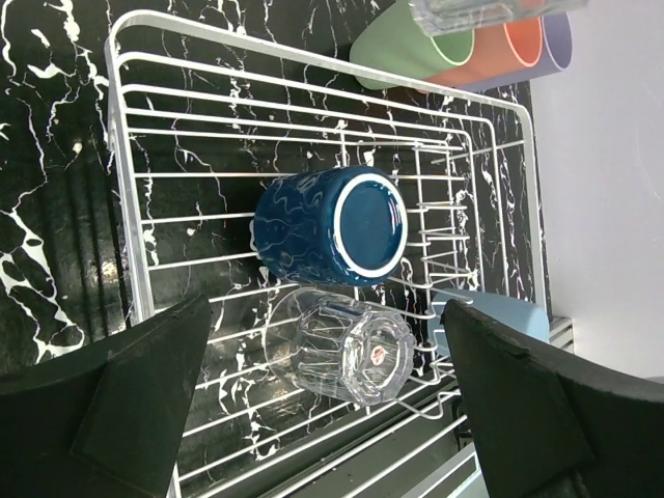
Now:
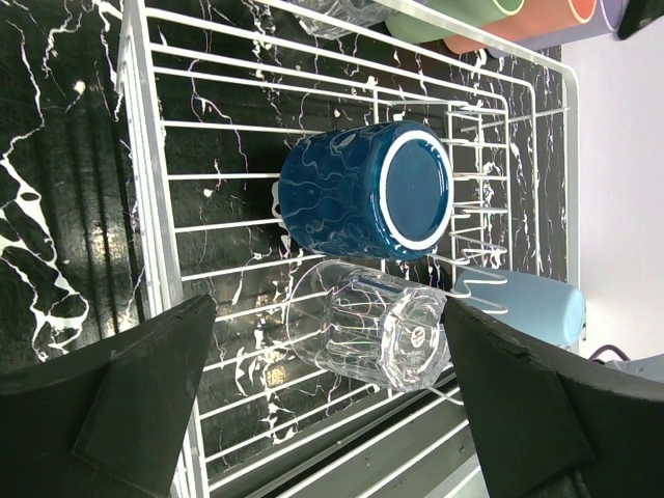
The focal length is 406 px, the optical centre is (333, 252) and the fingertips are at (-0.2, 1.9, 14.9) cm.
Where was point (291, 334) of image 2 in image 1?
[268, 357]
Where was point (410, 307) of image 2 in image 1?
[368, 329]
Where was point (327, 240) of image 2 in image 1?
[296, 270]
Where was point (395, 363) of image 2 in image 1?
[357, 380]
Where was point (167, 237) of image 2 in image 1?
[154, 272]
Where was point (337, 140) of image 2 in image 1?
[301, 183]
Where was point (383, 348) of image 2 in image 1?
[344, 366]
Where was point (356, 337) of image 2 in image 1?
[323, 357]
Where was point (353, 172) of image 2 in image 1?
[312, 211]
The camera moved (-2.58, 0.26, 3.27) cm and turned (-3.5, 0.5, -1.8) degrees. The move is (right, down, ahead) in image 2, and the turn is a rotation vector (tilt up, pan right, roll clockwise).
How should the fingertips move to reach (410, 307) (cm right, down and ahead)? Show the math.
Match in image 1: (368, 329)
Lens distortion: small
Corrected for the turn = (368, 329) rotated by (3.5, -0.5, 1.8) degrees = (362, 305)
Shift in x = 362 - 410 = -48 px
Pixels from centre = 362 - 333 = 29 px
Depth = (focal length * move right - pixels from centre * move ahead) / shift = (406 * (-2.58) - 29 * 3.27) / (-48) = (-1047.48 - 94.83) / (-48) = -1142.31 / (-48) = 23.8 cm
Right of the camera = (x - centre x) * depth / focal length = (410 - 333) * 23.8 / 406 = 4.5 cm
Down from the camera = (y - centre y) * depth / focal length = (307 - 252) * 23.8 / 406 = 3.2 cm
From the fingertips = (right, down, depth) - fingertips = (4.5, 3.2, 23.8) - (-0.2, 1.9, 14.9) = (4.7, 1.3, 8.9) cm
If I closed now, would that point be between the fingertips? no
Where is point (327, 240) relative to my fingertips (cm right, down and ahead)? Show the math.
Match in image 1: (296, 270)
Lens distortion: small
Corrected for the turn = (296, 270) rotated by (3.5, -0.5, 1.8) degrees = (292, 244)
Shift in x = 292 - 327 = -35 px
Pixels from centre = 292 - 333 = -41 px
Depth = (focal length * move right - pixels from centre * move ahead) / shift = (406 * (-2.58) - (-41) * 3.27) / (-35) = (-1047.48 - (-134.07)) / (-35) = -913.41 / (-35) = 26.1 cm
Right of the camera = (x - centre x) * depth / focal length = (327 - 333) * 26.1 / 406 = -0.4 cm
Down from the camera = (y - centre y) * depth / focal length = (240 - 252) * 26.1 / 406 = -0.8 cm
From the fingertips = (right, down, depth) - fingertips = (-0.4, -0.8, 26.1) - (-0.2, 1.9, 14.9) = (-0.2, -2.7, 11.2) cm
If I closed now, would that point be between the fingertips? no
